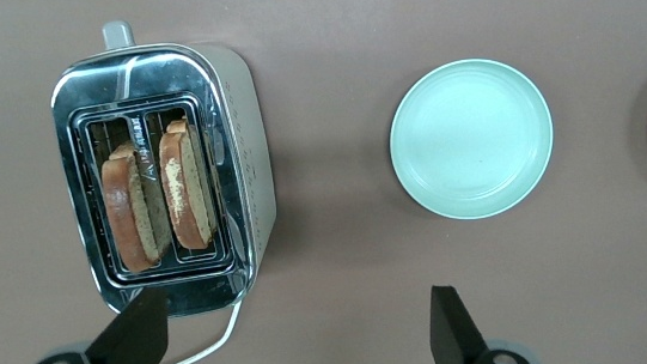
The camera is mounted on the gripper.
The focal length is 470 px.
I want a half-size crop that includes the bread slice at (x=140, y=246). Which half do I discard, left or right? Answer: Right.
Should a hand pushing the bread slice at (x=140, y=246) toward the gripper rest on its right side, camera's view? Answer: No.
